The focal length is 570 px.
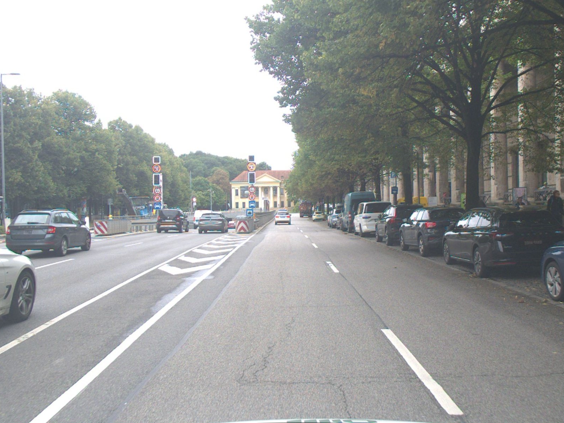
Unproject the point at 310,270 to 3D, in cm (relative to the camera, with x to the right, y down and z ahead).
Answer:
(74, 145, 1473)

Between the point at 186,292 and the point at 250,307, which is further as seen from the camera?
the point at 186,292

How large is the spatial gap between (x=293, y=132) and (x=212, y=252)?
5.35 meters

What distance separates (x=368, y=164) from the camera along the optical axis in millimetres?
39965

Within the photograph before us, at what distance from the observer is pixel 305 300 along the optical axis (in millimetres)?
9731

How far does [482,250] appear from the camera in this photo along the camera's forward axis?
12.2 m

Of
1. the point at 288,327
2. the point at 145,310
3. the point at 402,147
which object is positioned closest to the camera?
the point at 288,327

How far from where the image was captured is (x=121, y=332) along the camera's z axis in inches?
284

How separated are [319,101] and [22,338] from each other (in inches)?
588

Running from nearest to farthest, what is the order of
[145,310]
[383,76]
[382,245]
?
1. [145,310]
2. [383,76]
3. [382,245]

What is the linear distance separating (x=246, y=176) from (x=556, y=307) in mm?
40430

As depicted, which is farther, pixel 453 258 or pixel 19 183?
pixel 19 183

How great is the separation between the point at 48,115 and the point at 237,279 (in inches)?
2736

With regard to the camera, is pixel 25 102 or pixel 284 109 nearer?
pixel 284 109

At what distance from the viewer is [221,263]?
54.2 ft

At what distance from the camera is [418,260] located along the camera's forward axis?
17.3 meters

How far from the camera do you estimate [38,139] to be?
74.1m

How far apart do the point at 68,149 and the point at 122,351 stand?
7744cm

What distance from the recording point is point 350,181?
209ft

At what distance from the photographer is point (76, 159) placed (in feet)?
253

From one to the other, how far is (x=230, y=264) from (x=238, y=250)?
209 inches

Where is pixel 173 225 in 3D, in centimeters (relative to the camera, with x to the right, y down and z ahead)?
(-752, 91, 3967)

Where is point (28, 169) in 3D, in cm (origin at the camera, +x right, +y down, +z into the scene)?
(-2847, -454, 6491)
